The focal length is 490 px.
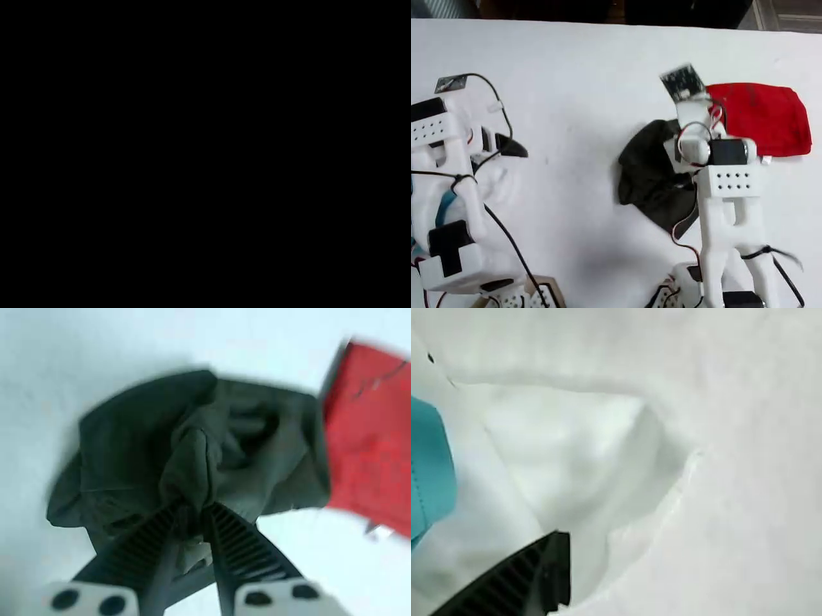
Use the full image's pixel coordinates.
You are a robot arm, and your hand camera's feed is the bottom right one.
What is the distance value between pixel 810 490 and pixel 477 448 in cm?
12.8

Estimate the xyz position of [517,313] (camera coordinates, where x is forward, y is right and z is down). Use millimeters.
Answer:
(168, -33, -50)

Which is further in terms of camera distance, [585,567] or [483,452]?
[585,567]

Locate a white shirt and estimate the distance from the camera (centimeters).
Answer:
[573, 467], 18.3 centimeters

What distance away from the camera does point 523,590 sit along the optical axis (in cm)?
10.9

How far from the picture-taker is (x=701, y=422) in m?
0.18

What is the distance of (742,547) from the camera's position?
20.5cm

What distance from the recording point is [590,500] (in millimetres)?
189

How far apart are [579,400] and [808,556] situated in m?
0.12

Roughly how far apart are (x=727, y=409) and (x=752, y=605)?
9.0cm

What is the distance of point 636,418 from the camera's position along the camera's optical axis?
17.7cm

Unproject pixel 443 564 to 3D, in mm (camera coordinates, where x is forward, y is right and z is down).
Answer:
(178, -63, 37)

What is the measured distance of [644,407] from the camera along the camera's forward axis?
17.7 centimetres

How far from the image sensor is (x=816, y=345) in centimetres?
17.6

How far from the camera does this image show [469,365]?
0.17m

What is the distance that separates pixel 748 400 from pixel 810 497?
0.05 metres

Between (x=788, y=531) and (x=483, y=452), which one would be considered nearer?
(x=483, y=452)
